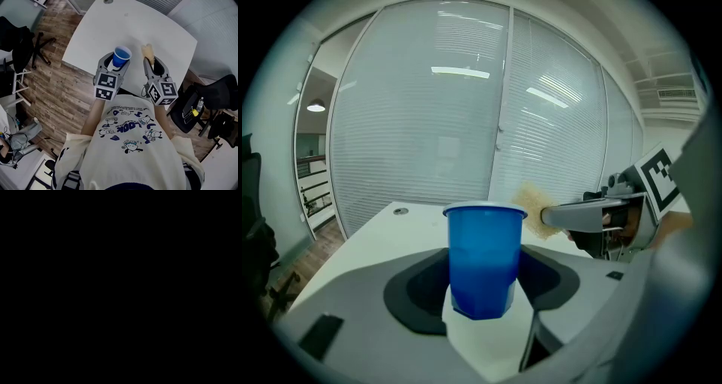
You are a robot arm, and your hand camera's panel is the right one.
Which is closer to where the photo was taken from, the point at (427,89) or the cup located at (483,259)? the cup located at (483,259)
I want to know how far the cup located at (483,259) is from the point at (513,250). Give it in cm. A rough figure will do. 3 cm
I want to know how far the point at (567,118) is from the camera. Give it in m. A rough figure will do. 0.54 m
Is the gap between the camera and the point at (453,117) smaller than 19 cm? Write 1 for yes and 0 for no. 0
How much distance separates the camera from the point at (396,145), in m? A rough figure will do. 0.45 m
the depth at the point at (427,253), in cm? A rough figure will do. 9 cm
